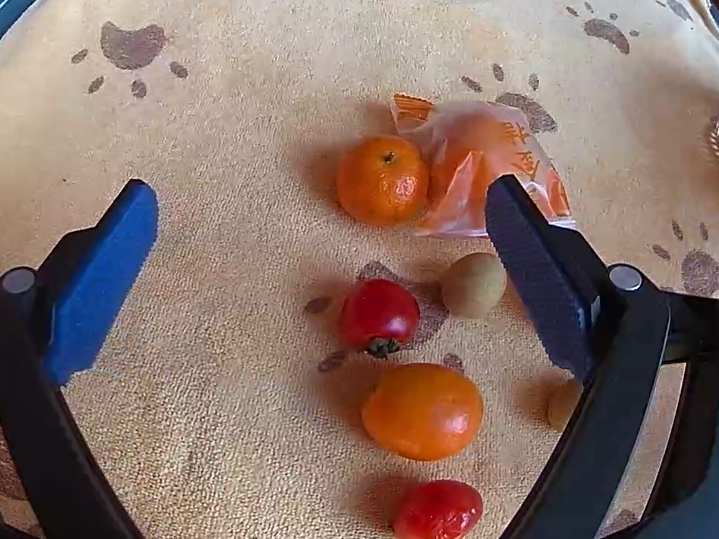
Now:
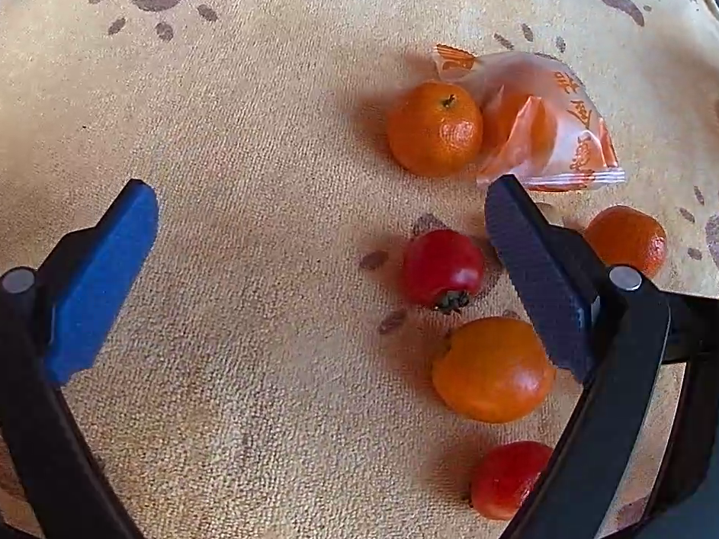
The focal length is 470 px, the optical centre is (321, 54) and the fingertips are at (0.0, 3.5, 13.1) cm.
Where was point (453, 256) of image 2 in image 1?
[387, 306]
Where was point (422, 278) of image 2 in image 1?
[354, 325]
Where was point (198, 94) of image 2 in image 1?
[166, 149]
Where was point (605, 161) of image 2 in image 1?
[554, 210]
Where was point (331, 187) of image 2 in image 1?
[282, 236]
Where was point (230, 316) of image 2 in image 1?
[183, 350]
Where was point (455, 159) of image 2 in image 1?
[397, 212]
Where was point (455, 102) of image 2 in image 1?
[396, 158]
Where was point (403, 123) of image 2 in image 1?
[349, 177]
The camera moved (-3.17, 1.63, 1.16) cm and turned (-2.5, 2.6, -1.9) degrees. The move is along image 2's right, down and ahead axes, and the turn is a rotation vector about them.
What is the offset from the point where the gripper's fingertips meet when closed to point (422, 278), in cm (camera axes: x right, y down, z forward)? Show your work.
Match in image 1: (354, 325)
Lens distortion: noticeable, but triangulation still works here
Without the rotation = (354, 325) rotated by (2.5, -2.6, 1.9) degrees = (324, 298)
Shift in x = 324 - 422 = -98 px
Pixels from centre = 324 - 321 = 3 px
Depth = (focal length * move right - pixels from centre * move ahead) / shift = (470 * (-3.17) - 3 * 1.16) / (-98) = (-1489.9 - 3.48) / (-98) = -1493.38 / (-98) = 15.2 cm
Right of the camera ~ 3.6 cm
Down from the camera ~ 8.0 cm
From the fingertips = (right, down, depth) - fingertips = (3.6, 8.0, 15.2) - (0.0, 3.5, 13.1) = (3.6, 4.5, 2.1) cm
Between the fingers? no
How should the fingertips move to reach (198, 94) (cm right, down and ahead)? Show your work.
Match in image 1: (166, 149)
Lens distortion: too large to triangulate
Depth ~ 20.1 cm
Right of the camera ~ -5.4 cm
Down from the camera ~ 1.8 cm
From the fingertips = (right, down, depth) - fingertips = (-5.4, 1.8, 20.1) - (0.0, 3.5, 13.1) = (-5.4, -1.7, 7.0) cm
Between the fingers? no
